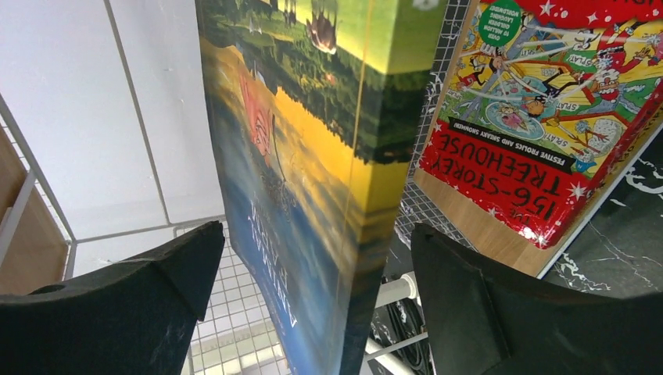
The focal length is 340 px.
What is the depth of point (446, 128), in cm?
30.4
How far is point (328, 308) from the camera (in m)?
0.101
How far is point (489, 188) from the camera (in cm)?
28.5
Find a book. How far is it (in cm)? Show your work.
Location: (551, 101)
Edges: (449, 74), (638, 139)
Apparent size = sqrt((638 - 449)^2 + (139 - 74)^2) = 200 px
True size: about 13.7 cm
Distance = focal length * true size / apparent size = 340 * 13.7 / 200 = 23.3 cm
